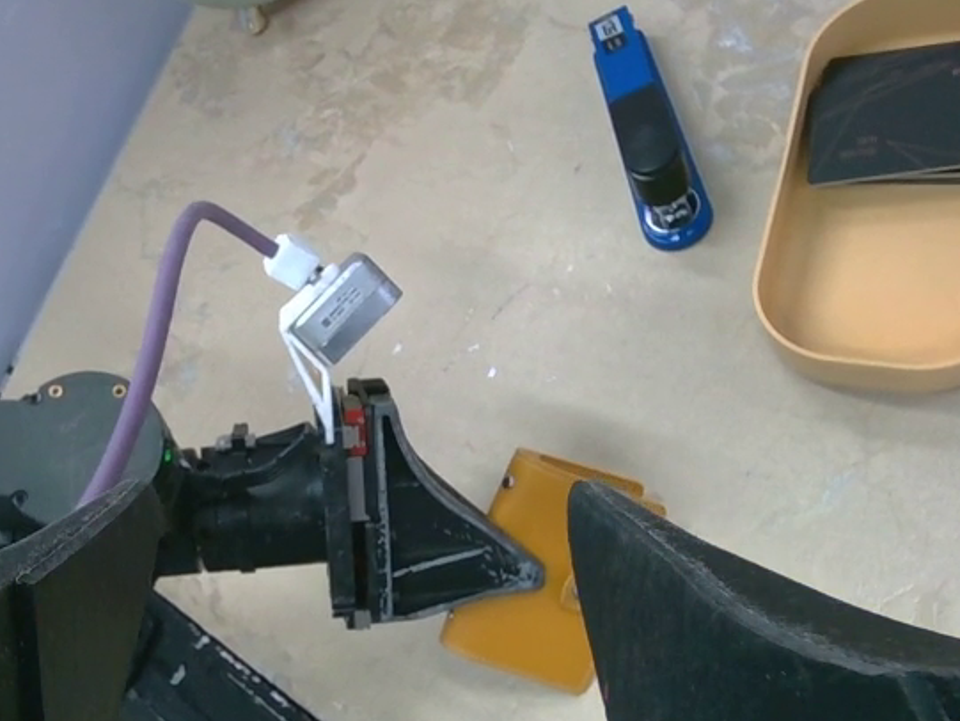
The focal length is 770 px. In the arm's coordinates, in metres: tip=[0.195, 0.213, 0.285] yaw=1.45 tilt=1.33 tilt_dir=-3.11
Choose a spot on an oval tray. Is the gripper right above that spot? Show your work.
Oval tray: at (909, 318)
Spot straight below the gripper: (676, 635)
Gap right in the image ≈ 0.124 m
Gap up in the image ≈ 0.132 m
Image right, in the arm's axes = (cos(yaw), sin(yaw)) = (cos(1.45), sin(1.45)) = (0.121, 0.993)
Image up, in the arm's axes = (-sin(yaw), cos(yaw)) = (-0.993, 0.121)
Move = gap right * image right + gap up * image up = 0.124 * (0.121, 0.993) + 0.132 * (-0.993, 0.121) = (-0.116, 0.139) m
Goal = tip + move = (0.195, 0.213) + (-0.116, 0.139) = (0.079, 0.352) m
Length of the move = sqrt((-0.116)^2 + 0.139^2) = 0.181 m
Lined up (within 0.02 m)? 0.181 >= 0.02, so no
